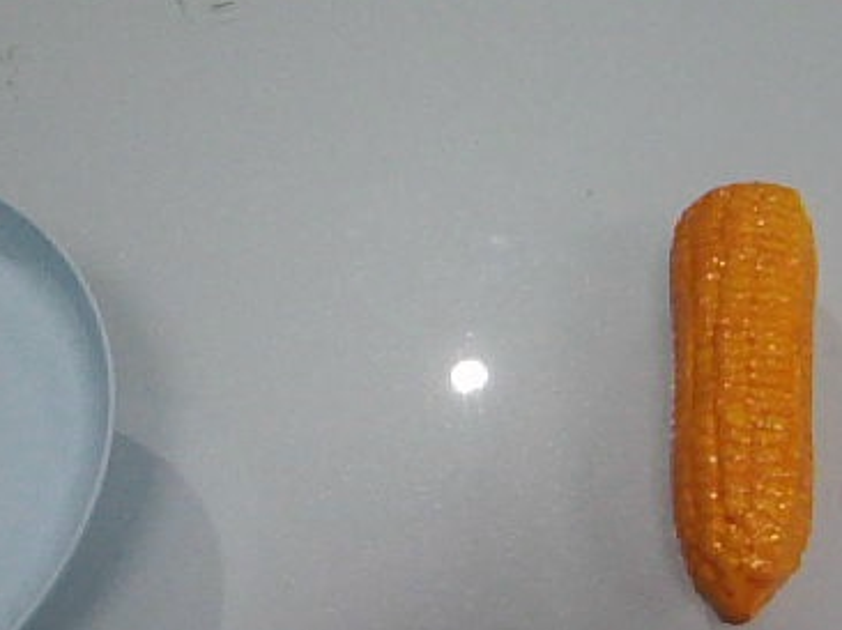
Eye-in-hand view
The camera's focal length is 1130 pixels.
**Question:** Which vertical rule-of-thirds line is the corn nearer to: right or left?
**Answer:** right

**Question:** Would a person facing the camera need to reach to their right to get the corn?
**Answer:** no

